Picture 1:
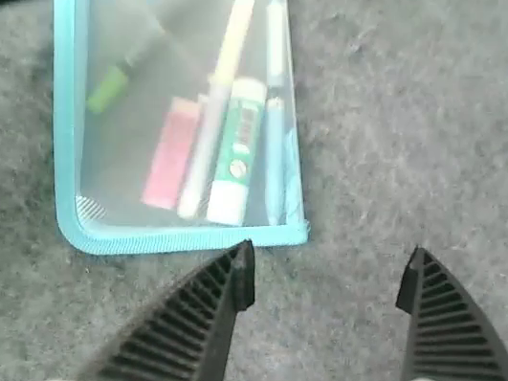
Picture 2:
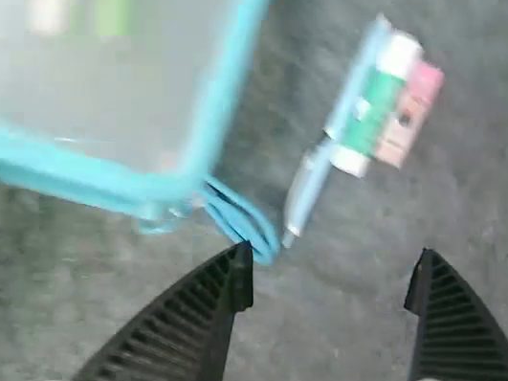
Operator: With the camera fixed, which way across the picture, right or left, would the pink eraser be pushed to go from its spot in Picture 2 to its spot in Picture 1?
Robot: left
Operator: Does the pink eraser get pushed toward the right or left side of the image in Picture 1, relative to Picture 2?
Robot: left
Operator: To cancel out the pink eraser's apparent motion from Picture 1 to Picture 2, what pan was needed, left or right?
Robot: right
